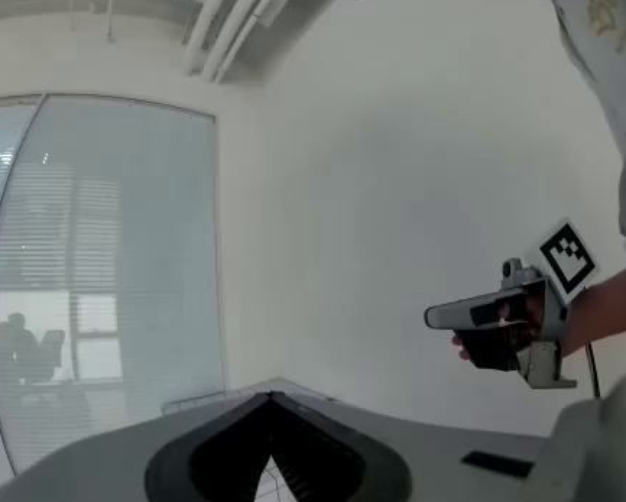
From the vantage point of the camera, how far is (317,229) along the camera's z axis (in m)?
0.960

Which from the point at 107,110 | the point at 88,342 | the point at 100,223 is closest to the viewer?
the point at 88,342

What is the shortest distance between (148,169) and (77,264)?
0.578m

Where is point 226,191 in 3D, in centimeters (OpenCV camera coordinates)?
(-46.9, -34.5, 115.3)

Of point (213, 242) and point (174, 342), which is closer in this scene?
point (174, 342)

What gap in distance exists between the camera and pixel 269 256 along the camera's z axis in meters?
1.193

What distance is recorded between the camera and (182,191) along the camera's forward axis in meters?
0.993

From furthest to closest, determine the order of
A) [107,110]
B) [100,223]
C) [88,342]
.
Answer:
[107,110] → [100,223] → [88,342]

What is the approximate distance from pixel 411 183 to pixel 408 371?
57.6cm

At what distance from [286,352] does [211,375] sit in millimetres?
385

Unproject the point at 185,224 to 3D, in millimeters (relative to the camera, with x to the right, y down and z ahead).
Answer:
(-611, -147, 955)

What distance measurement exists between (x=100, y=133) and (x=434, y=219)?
59.84 inches

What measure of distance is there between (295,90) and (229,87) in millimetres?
634

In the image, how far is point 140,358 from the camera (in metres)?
0.651

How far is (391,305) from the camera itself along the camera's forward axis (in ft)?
2.240

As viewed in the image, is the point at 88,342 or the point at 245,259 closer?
the point at 88,342

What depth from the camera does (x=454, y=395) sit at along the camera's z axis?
490 mm

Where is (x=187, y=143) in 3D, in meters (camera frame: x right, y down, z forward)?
(-0.683, -0.646, 1.083)

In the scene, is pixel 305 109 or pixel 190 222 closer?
pixel 190 222

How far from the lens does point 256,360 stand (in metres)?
0.971

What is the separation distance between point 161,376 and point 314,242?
35.49 inches

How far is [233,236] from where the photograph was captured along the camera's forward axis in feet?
3.603

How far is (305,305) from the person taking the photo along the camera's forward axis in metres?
0.943
